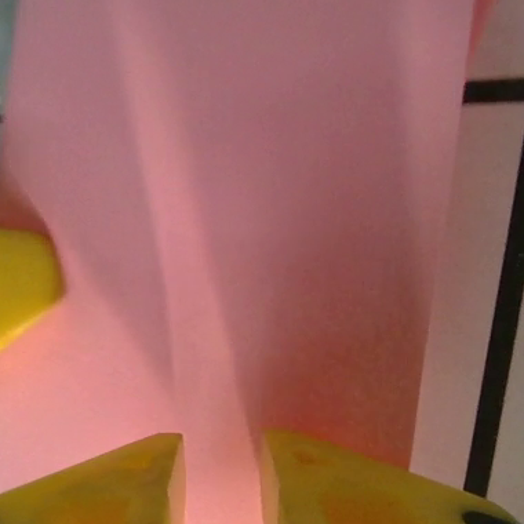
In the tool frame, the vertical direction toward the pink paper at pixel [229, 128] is up.
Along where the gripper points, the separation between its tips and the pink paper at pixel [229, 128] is 34 millimetres.
